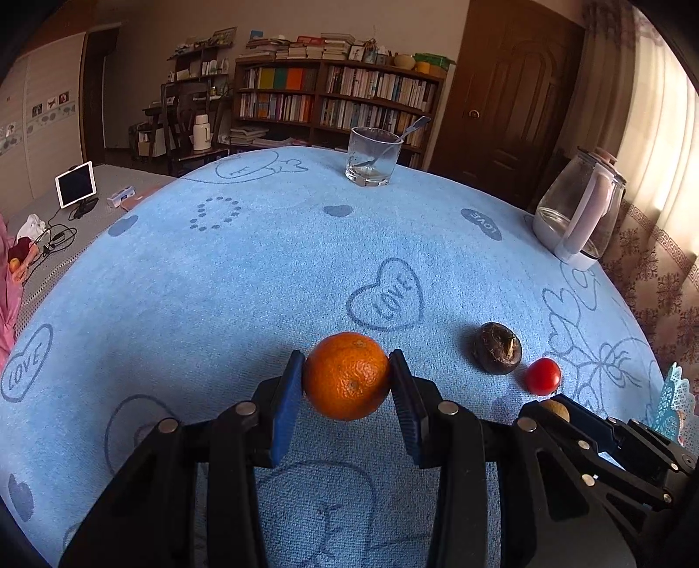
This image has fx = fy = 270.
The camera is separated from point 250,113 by 182.1 centimetres.
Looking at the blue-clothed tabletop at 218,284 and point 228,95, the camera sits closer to the blue-clothed tabletop at 218,284.
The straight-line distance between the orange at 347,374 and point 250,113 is 242.8 centimetres.
